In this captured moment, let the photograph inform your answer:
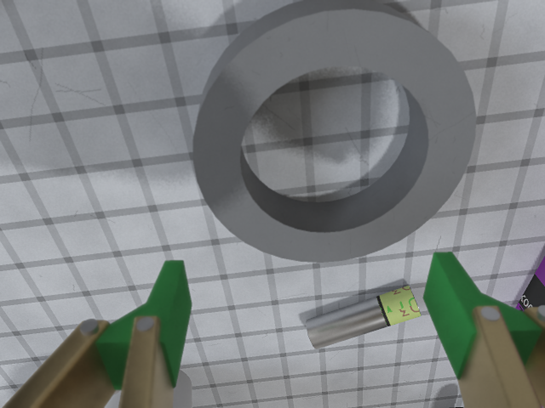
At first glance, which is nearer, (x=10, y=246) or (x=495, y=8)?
(x=495, y=8)

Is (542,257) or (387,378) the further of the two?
(387,378)

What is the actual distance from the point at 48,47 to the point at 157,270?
0.401 feet

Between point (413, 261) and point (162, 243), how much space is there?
0.139 m

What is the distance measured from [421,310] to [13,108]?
0.245 meters

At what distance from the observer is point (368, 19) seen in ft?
0.467

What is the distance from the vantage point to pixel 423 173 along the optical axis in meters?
0.180

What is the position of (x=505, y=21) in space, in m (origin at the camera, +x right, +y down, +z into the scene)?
(0.092, -0.072, 0.169)

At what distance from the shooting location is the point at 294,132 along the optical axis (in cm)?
19.1

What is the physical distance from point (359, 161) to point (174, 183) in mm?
88

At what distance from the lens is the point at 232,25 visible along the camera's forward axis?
0.537 feet

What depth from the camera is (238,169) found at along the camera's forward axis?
0.173 meters

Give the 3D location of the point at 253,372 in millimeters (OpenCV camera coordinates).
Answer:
(-13, 117, 296)

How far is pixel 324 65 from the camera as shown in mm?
151

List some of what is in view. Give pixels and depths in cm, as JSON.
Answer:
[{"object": "battery", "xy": [362, 317], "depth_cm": 24.6}]

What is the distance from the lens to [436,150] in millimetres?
173

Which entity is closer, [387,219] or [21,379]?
[387,219]

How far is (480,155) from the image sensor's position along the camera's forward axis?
20.4cm
